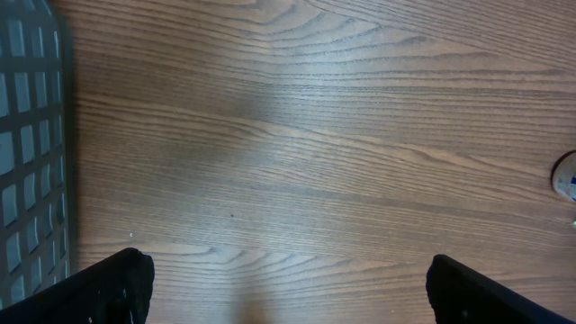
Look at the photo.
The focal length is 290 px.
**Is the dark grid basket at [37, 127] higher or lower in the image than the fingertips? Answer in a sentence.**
The dark grid basket at [37, 127] is higher in the image.

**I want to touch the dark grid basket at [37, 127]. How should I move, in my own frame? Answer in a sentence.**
I can touch the dark grid basket at [37, 127] with my fingertips by moving 187 millimeters to the left, 1 millimeter up and 134 millimeters forward.

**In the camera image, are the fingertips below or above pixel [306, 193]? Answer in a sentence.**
In the camera image, the fingertips are below pixel [306, 193].

